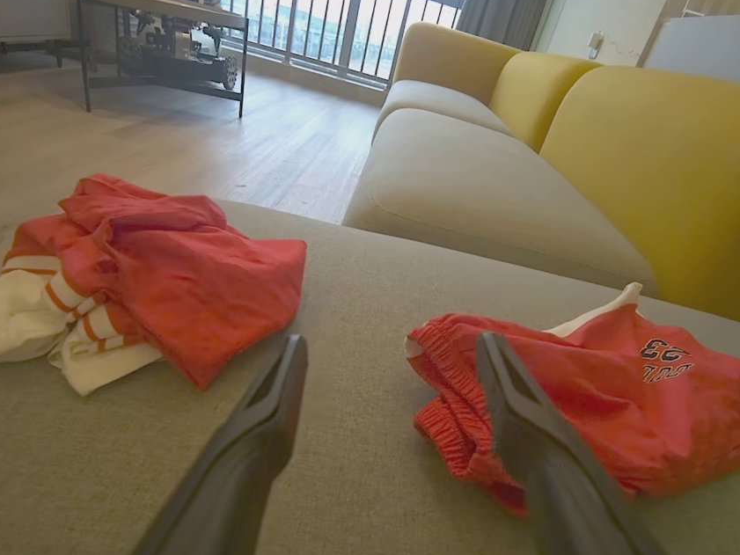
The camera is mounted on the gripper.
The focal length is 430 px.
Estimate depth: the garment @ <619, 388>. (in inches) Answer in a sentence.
The camera is 11 in from the garment @ <619, 388>.
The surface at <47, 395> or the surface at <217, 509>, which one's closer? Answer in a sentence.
It's the surface at <217, 509>.
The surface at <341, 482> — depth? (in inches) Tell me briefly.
Estimated at 9 in.
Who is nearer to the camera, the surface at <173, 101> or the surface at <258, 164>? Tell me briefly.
Going with the surface at <258, 164>.
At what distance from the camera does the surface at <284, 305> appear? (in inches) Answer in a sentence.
I'd estimate 12 in.
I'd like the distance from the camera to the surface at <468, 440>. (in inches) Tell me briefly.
Maybe 9 in.
